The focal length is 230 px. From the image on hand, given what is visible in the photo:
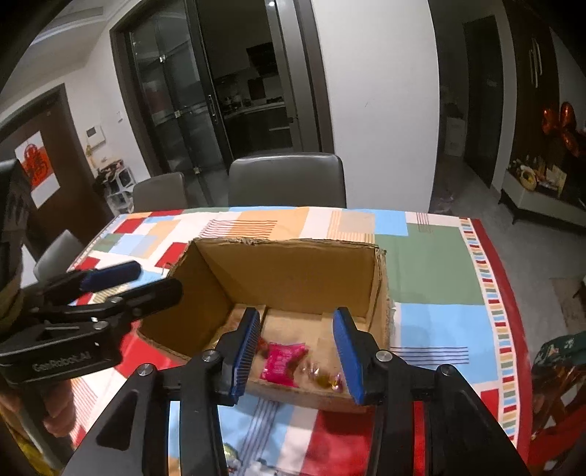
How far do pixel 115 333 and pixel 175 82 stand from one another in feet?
5.926

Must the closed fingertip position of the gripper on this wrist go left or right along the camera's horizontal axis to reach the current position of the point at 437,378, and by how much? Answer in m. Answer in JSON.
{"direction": "right", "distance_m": 0.054}

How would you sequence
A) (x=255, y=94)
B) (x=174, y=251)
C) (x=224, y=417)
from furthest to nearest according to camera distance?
(x=255, y=94), (x=174, y=251), (x=224, y=417)

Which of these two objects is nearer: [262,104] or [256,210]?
[256,210]

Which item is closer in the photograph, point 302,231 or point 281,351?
point 281,351

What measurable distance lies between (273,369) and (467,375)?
0.272 m

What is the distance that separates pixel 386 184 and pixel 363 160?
204mm

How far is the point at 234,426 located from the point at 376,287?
0.834 ft

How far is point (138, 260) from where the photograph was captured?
53.8 centimetres

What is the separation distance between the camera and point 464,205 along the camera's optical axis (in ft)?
5.395

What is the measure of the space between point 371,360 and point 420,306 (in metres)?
0.292

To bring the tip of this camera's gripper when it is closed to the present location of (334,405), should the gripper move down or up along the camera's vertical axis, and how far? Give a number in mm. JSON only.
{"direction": "down", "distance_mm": 98}

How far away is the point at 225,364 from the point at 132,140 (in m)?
2.144

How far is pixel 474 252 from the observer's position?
367mm

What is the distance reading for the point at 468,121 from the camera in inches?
79.08

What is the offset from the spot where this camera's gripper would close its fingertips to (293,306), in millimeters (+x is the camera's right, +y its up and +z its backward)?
(-4, -43, -199)

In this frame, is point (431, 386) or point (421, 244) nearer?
point (431, 386)

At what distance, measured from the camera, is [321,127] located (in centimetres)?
109.8

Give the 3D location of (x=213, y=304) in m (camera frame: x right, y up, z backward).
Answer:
(-0.125, -0.080, -0.320)

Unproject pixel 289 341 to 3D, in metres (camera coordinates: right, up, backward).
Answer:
(-0.009, -0.128, -0.308)

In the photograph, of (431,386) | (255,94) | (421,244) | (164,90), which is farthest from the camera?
(255,94)

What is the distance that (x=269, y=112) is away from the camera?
2.827 metres

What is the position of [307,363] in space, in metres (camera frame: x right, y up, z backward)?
(0.014, -0.145, -0.272)

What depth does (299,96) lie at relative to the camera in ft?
3.813

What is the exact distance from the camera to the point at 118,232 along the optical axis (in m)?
0.719

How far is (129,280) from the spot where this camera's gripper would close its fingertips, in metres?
0.154

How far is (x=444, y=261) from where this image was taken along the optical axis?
36.9cm
